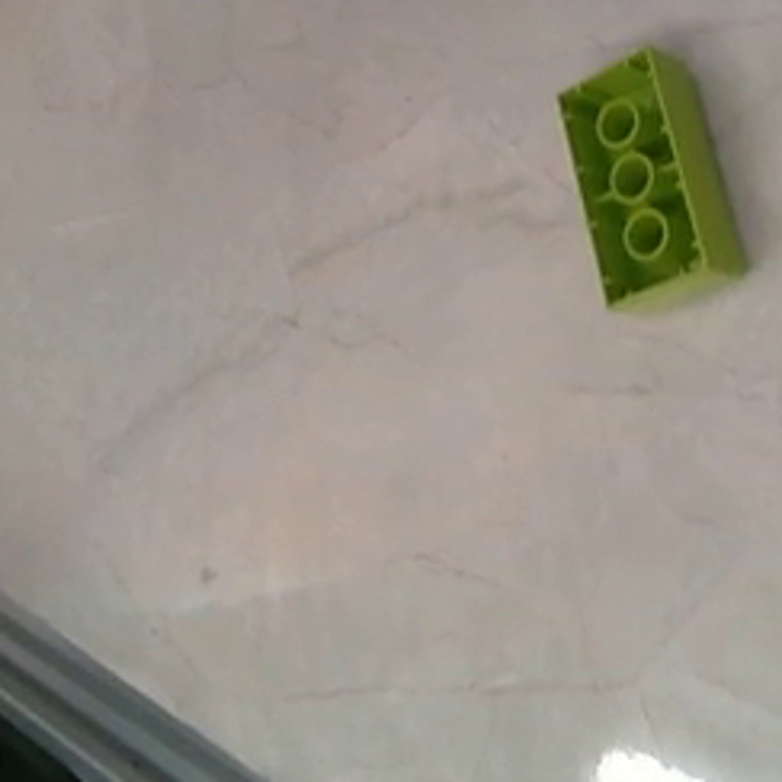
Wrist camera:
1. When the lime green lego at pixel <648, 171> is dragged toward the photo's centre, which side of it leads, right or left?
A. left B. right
A
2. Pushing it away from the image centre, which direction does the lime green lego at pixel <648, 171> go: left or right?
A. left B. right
B
